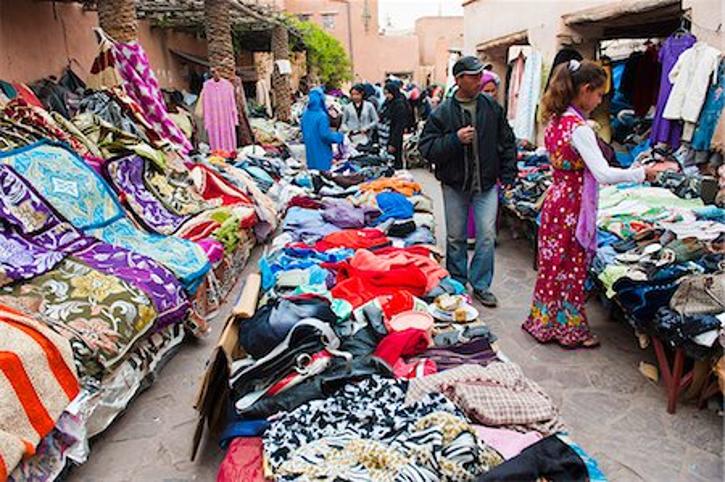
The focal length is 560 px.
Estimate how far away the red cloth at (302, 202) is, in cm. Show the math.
Opposite edges: (287, 202), (322, 204)
True size ≈ 35.9 cm
Size in the image = sqrt((322 - 287)^2 + (204 - 202)^2) = 35 px
Distance from the camera = focal length * true size / size in the image = 560 * 35.9 / 35 = 574.4 cm
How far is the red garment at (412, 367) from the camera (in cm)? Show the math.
Opposite edges: (393, 371), (436, 366)
True size ≈ 20.8 cm
Size in the image = sqrt((436 - 393)^2 + (371 - 366)^2) = 43 px
Distance from the camera = focal length * true size / size in the image = 560 * 20.8 / 43 = 270.9 cm
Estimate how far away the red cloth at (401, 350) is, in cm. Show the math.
Opposite edges: (375, 357), (426, 331)
True size ≈ 28.5 cm
Size in the image = sqrt((426 - 375)^2 + (357 - 331)^2) = 57 px
Distance from the camera = focal length * true size / size in the image = 560 * 28.5 / 57 = 280.0 cm
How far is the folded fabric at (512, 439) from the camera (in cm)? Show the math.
Opposite edges: (474, 430), (542, 437)
True size ≈ 25.7 cm
Size in the image = sqrt((542 - 474)^2 + (437 - 430)^2) = 68 px
Distance from the camera = focal length * true size / size in the image = 560 * 25.7 / 68 = 211.6 cm
